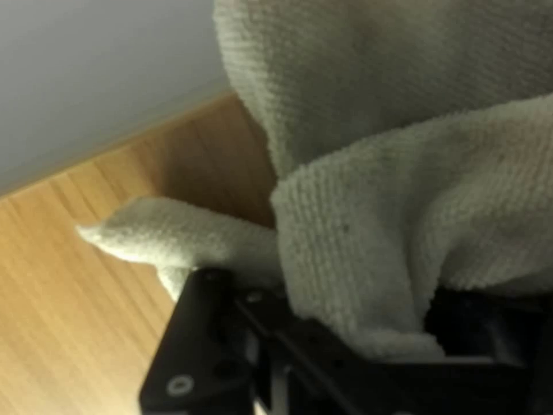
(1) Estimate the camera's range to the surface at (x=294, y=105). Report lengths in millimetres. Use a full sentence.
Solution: The range from the camera to the surface at (x=294, y=105) is 108 millimetres.
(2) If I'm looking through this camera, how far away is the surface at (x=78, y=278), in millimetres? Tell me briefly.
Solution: The surface at (x=78, y=278) is at a depth of 152 millimetres.
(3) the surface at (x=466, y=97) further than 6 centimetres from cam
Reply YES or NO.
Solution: YES
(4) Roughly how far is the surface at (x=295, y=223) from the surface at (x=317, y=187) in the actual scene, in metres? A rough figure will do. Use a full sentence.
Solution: The actual distance between the surface at (x=295, y=223) and the surface at (x=317, y=187) is close to 0.01 metres.
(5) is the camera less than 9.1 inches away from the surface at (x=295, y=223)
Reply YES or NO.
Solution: YES
